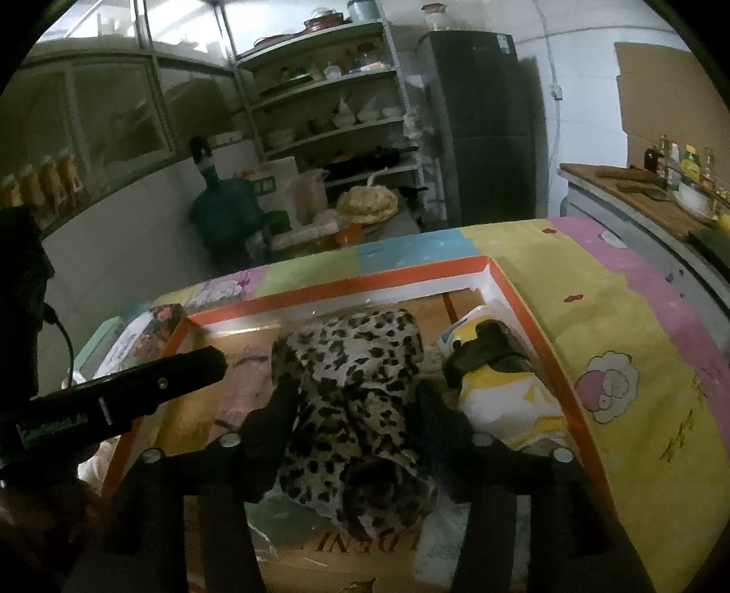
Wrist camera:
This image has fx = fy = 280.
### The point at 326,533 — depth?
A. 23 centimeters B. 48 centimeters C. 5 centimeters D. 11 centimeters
D

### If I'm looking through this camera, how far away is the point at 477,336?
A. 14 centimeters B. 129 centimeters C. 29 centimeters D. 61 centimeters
A

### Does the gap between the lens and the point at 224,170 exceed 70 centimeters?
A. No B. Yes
B

